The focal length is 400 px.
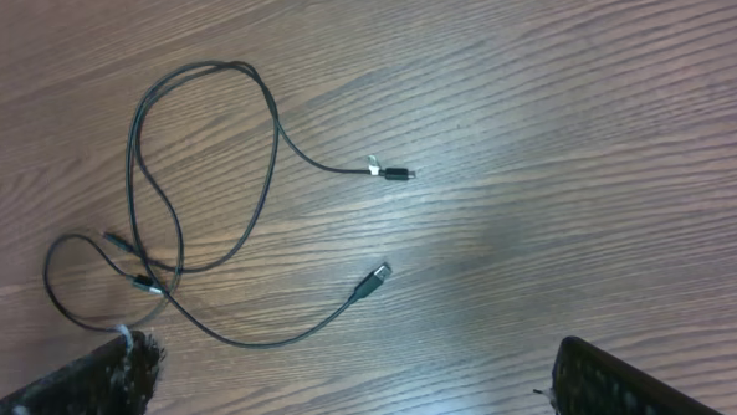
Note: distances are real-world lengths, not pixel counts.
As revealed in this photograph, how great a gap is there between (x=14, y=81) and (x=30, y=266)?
8.59 inches

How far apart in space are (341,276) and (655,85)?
324 millimetres

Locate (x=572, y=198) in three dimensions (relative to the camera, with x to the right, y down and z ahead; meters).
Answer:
(0.179, -0.008, 0.357)

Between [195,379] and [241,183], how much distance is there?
216 mm

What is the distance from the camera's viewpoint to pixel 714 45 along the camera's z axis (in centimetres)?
33.6

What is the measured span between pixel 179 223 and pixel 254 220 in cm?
8.6

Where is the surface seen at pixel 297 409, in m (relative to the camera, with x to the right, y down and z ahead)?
(-0.072, 0.204, 0.405)

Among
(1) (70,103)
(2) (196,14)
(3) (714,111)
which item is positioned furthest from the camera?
(1) (70,103)

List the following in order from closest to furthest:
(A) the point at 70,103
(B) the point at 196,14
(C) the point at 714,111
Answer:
(C) the point at 714,111, (B) the point at 196,14, (A) the point at 70,103

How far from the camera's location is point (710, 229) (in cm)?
33.8

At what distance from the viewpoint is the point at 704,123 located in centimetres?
33.8

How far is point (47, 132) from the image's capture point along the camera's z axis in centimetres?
45.3

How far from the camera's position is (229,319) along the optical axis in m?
0.416

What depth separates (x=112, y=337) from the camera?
0.441 m

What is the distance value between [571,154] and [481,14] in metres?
0.150

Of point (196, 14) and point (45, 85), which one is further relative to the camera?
point (45, 85)

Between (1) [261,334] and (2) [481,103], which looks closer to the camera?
(2) [481,103]

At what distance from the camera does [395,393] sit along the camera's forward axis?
38.7 cm

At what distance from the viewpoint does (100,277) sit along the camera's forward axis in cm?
44.3

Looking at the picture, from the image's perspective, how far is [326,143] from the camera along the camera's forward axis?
0.396 metres

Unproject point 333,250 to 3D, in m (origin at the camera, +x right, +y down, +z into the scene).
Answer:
(-0.034, 0.042, 0.396)

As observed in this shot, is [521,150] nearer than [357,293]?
Yes

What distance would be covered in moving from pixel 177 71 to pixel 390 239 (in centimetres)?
28.7
